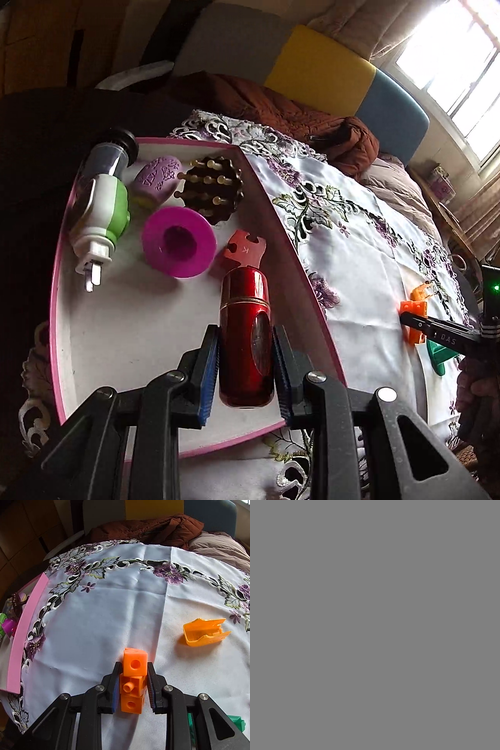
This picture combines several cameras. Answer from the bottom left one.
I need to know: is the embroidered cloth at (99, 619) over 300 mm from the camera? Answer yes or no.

no

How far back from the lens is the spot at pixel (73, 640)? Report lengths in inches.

It's roughly 6.0 in from the lens.

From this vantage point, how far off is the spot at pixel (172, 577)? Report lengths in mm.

Somewhere near 191 mm.

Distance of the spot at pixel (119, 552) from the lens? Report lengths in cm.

Estimated at 26.2 cm.

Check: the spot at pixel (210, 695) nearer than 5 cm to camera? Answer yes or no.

no

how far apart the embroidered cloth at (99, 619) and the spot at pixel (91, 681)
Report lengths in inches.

Around 3.3 in.

